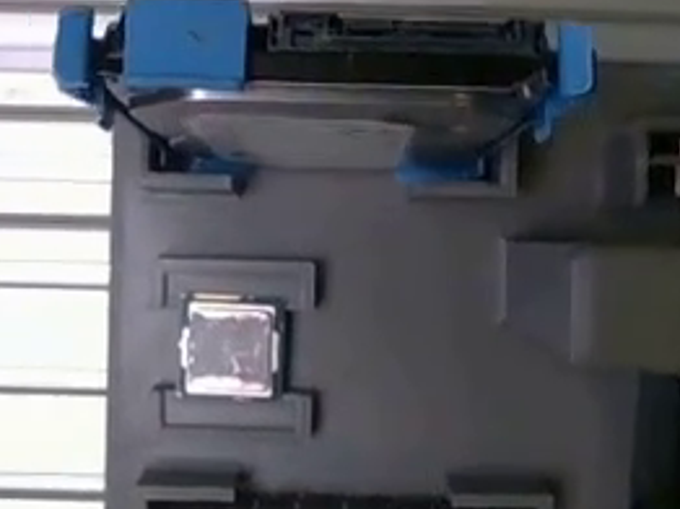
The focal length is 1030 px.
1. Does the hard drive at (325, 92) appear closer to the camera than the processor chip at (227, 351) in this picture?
yes
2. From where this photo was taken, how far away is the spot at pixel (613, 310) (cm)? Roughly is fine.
Depth: 24 cm.
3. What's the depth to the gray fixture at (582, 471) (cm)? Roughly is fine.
Roughly 38 cm from the viewpoint.
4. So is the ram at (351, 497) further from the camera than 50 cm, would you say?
no
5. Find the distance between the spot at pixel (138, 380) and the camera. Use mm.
I'd say 369 mm.
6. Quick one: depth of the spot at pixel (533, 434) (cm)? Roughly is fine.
Roughly 37 cm from the viewpoint.
